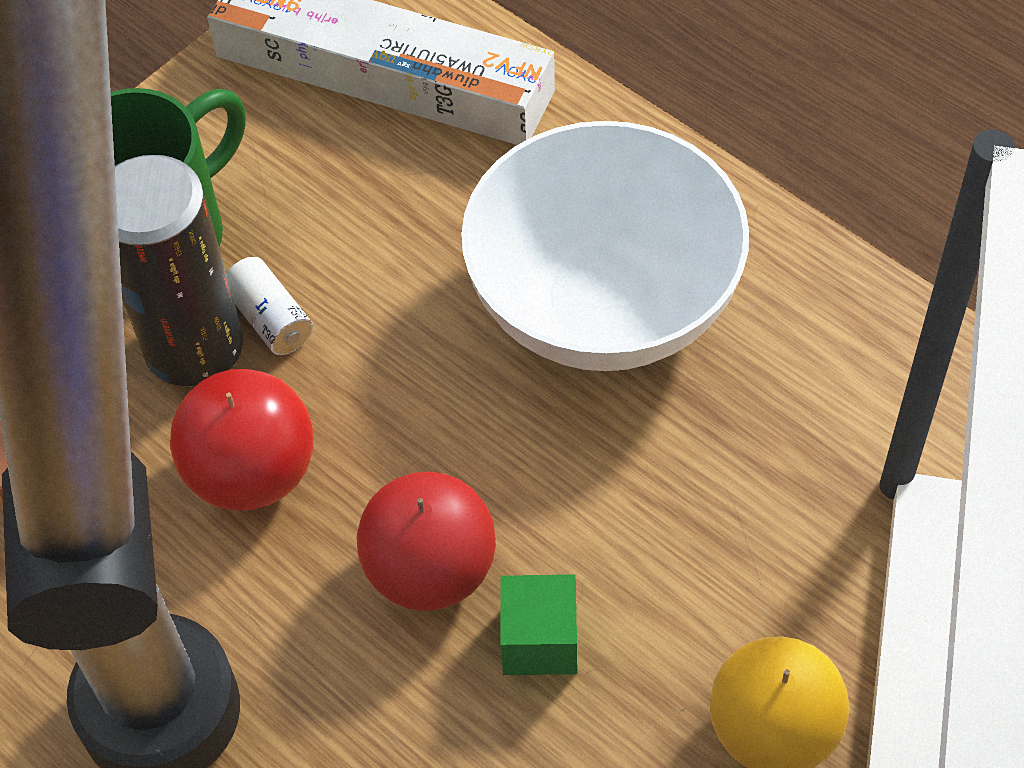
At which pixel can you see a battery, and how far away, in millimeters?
[268, 306], 985 millimeters

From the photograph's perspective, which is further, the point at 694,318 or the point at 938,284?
the point at 694,318

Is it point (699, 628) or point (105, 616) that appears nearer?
point (105, 616)

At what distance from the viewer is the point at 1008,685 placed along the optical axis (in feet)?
1.980

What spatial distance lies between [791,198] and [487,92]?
17.8 centimetres

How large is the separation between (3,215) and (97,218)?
28 mm

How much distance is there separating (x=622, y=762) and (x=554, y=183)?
31.7 centimetres

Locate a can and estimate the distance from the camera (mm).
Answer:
[174,272], 902 mm

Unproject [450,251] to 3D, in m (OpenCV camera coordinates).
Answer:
(-0.034, -0.072, 1.031)

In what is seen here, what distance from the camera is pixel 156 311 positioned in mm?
926

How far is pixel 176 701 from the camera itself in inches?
33.29

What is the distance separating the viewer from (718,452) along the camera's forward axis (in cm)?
96.0

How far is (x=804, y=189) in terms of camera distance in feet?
7.147

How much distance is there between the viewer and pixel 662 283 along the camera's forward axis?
1.010m

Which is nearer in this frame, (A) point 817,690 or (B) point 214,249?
(A) point 817,690

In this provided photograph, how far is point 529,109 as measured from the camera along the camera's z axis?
3.437 ft

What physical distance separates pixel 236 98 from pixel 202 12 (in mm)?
1391

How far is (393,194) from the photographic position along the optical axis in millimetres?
1053

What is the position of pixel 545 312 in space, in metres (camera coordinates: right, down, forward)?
(0.018, -0.038, 1.002)
